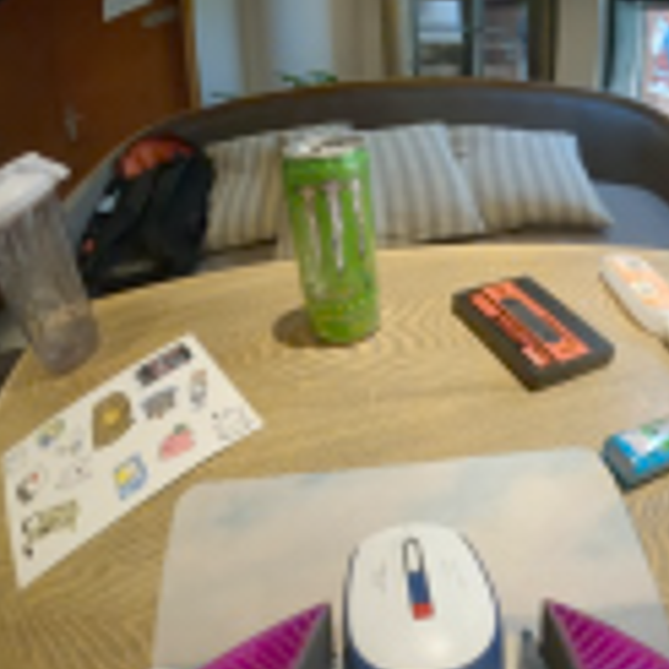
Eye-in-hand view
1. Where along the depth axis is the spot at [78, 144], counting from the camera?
roughly 252.7 cm
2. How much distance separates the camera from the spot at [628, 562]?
roughly 18.7 cm
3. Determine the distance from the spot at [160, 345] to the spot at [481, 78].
roughly 125.3 cm
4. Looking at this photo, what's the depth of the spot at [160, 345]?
roughly 41.9 cm
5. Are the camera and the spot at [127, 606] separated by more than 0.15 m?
yes
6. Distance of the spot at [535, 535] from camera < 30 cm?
yes
